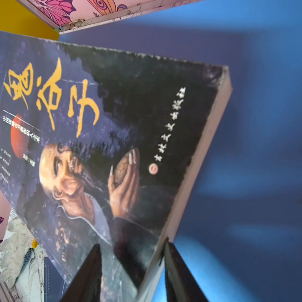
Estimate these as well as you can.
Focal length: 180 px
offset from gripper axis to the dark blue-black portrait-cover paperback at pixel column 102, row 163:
0.6 inches left, 1.4 inches up.
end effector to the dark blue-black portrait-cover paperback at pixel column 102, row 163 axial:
1.2 inches.
